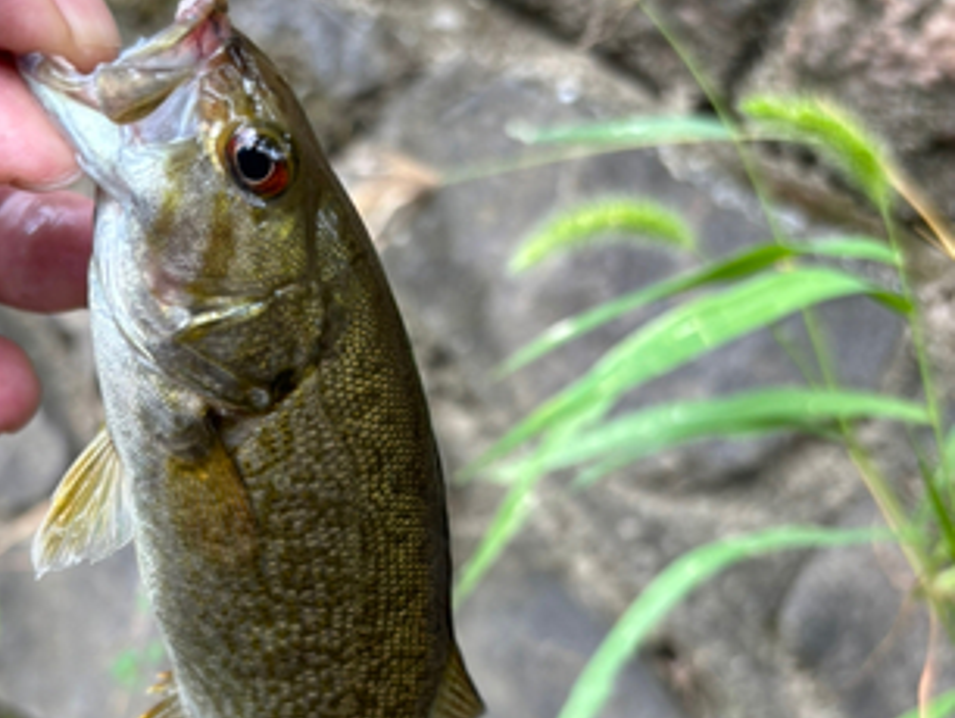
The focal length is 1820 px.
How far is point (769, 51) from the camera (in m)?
0.439
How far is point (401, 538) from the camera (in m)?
0.320
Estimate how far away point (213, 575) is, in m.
0.324
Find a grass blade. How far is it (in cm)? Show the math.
Position in the image: (710, 426)
Endpoints: (500, 466), (922, 407)
Span in the image = √((922 − 500)² + (466 − 407)²) = 426 px
Real span ≈ 9.0 cm
Distance = focal length × real span ÷ span in the image = 1820 × 9.0 ÷ 426 = 38.5 cm
